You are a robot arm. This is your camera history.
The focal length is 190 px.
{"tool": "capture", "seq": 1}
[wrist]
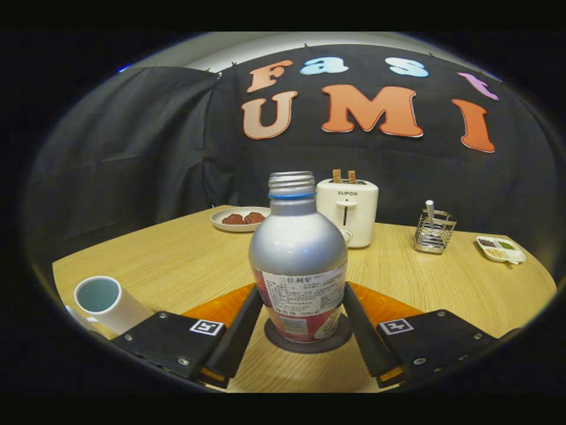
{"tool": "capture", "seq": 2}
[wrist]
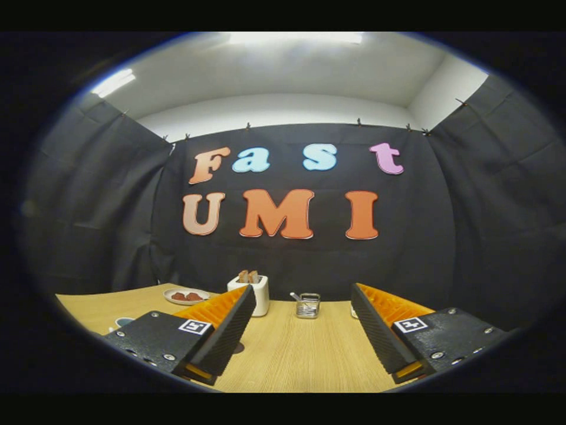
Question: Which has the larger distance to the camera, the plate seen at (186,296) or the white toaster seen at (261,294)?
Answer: That's the plate.

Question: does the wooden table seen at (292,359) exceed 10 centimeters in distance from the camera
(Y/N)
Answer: Y.

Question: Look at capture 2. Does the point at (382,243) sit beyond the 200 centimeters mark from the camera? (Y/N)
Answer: N.

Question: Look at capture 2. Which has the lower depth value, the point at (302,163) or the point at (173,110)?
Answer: The point at (302,163), it seems.

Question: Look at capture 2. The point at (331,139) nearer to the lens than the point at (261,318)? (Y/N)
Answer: N.

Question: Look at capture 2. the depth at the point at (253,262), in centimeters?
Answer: It's 92.0 centimeters away.

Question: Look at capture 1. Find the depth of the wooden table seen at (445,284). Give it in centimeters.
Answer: I'd say 22.0 centimeters.

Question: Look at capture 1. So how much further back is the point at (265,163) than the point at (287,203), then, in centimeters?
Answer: Something like 74.2 centimeters.

